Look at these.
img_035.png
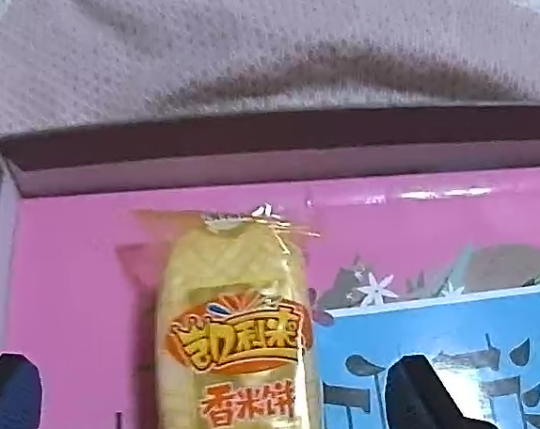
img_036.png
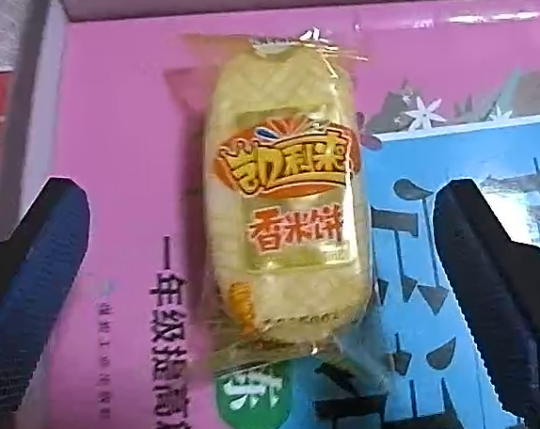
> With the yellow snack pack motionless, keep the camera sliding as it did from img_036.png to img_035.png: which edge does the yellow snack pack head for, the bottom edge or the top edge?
The bottom edge
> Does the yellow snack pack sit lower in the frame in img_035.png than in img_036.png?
Yes
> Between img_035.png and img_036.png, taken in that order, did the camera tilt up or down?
Down
